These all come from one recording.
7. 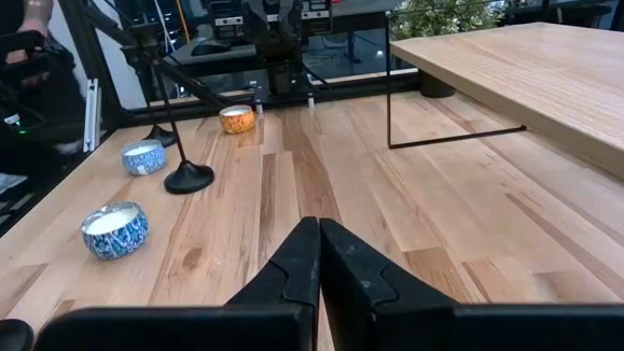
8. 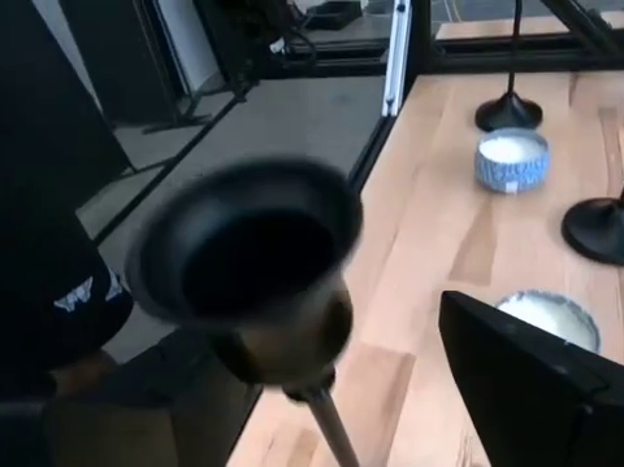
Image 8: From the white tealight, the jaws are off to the left as seen in the photo.
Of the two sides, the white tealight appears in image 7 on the left.
